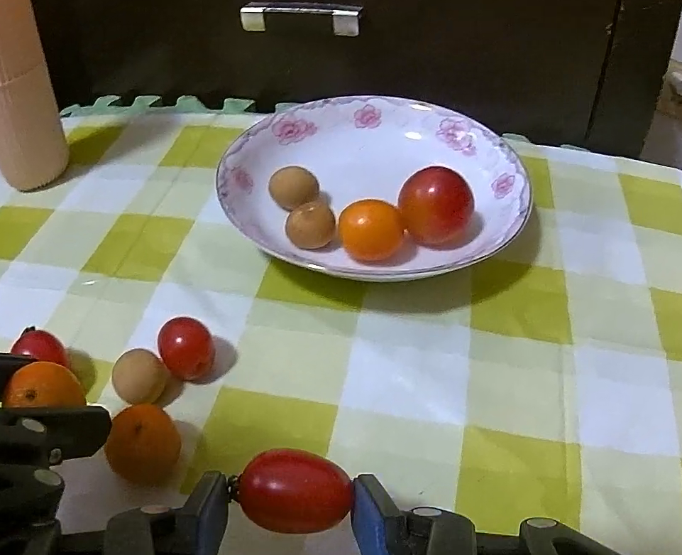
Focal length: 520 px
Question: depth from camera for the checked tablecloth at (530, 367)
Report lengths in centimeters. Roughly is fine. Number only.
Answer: 24

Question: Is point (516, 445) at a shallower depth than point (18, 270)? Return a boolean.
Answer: true

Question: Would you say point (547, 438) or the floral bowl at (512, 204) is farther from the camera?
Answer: floral bowl at (512, 204)

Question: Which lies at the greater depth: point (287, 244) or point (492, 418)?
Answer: point (287, 244)

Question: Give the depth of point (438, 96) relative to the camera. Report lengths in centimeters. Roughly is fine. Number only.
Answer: 39

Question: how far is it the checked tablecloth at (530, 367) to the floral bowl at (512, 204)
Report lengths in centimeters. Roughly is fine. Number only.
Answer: 10

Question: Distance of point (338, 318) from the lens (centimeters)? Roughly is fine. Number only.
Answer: 27

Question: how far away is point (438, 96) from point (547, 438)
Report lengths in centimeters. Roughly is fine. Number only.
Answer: 28

